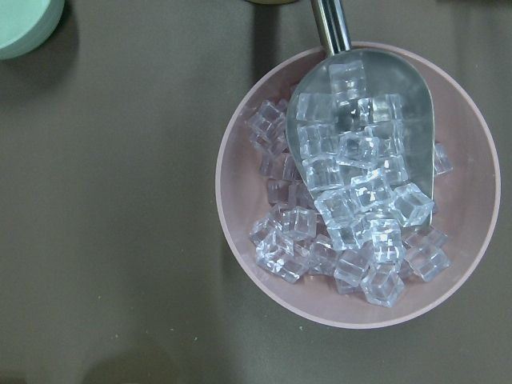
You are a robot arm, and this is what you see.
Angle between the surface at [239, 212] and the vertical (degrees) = 16
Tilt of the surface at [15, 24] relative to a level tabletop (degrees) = 2
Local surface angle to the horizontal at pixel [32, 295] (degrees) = 0
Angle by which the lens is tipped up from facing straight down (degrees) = 2
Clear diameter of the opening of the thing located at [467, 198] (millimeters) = 192
